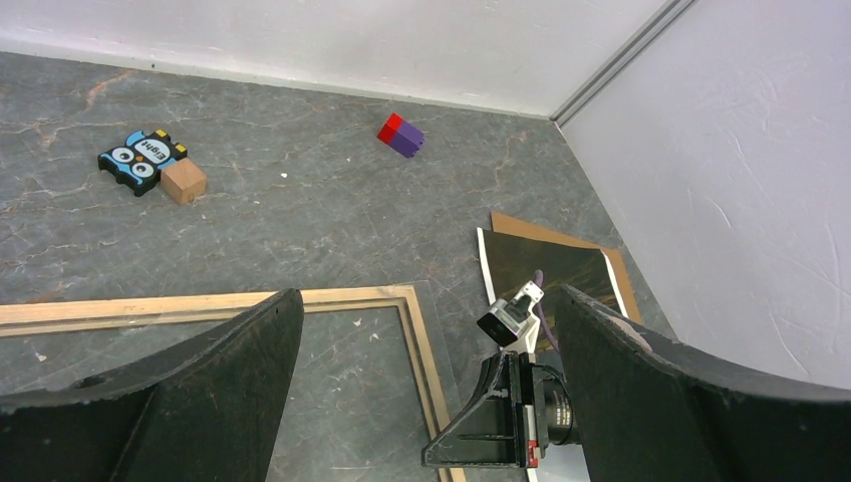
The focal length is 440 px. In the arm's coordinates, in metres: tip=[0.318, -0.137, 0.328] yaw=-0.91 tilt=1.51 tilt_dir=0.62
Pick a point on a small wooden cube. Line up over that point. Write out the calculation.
Small wooden cube: at (184, 182)
Going straight down, the gripper lands at: (257, 450)
Error right in the image ≈ -0.126 m
Error up in the image ≈ 0.230 m
Image right, in the arm's axes = (cos(yaw), sin(yaw)) = (cos(-0.91), sin(-0.91)) = (0.614, -0.790)
Image up, in the arm's axes = (-sin(yaw), cos(yaw)) = (0.790, 0.614)
Move = error right × image right + error up × image up = -0.126 × (0.614, -0.790) + 0.230 × (0.790, 0.614) = (0.104, 0.241) m
Target = tip + move = (0.318, -0.137) + (0.104, 0.241) = (0.422, 0.104) m
Distance to move = √(0.104² + 0.241²) = 0.262 m
Lined up before moving (within 0.02 m)? 0.262 ≥ 0.02, so no
